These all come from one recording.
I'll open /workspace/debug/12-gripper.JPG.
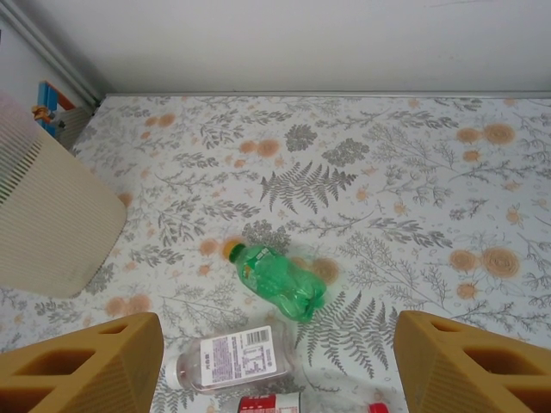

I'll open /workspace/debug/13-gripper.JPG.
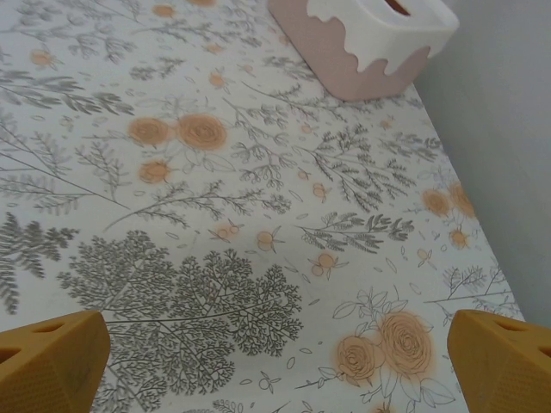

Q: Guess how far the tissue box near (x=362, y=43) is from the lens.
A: Somewhere near 29.5 cm.
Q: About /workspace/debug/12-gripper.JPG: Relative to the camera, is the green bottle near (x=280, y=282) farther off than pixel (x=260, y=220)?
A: no
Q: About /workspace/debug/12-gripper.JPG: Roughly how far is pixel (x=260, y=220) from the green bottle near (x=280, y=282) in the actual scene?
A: Looks like 14.0 cm.
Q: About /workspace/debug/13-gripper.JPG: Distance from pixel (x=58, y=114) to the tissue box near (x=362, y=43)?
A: approx 25.0 cm
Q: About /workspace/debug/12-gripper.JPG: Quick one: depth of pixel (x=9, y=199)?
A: Roughly 42.1 cm.
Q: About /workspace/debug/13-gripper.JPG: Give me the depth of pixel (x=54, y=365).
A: Close to 7.3 cm.
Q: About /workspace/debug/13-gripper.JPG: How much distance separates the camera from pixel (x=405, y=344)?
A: Around 23.2 cm.
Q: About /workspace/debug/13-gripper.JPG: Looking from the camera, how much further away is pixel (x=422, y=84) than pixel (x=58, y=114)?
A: Pixel (x=422, y=84) sits 31.4 cm further back.
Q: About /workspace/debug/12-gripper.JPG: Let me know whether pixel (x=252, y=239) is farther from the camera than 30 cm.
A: yes
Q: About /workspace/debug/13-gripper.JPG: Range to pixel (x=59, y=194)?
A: The depth is 21.4 cm.
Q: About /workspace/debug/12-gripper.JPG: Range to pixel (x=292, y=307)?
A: It's 40.4 cm away.
